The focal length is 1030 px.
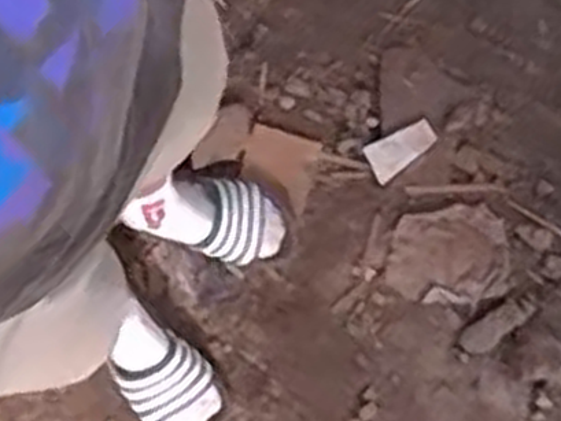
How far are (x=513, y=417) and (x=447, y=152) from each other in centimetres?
38.7

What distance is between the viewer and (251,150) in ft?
5.04

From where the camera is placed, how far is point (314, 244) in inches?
60.12

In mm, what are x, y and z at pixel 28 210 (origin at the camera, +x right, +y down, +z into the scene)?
(-116, 0, 469)

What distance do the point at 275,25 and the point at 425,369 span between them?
1.834 feet

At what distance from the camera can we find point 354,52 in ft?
5.15

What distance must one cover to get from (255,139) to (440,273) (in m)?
0.34

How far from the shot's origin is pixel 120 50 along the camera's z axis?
486mm

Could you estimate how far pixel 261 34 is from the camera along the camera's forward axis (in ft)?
5.14

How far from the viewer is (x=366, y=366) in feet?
4.94

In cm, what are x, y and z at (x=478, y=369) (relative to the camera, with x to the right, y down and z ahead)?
(28.2, 22.5, 151.2)

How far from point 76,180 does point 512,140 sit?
44.79 inches

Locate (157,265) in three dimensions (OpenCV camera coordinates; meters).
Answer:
(-0.180, 0.079, 1.502)

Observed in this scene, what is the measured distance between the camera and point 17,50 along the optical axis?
15.82 inches

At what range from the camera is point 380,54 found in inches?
61.70

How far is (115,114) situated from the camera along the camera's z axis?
521 mm
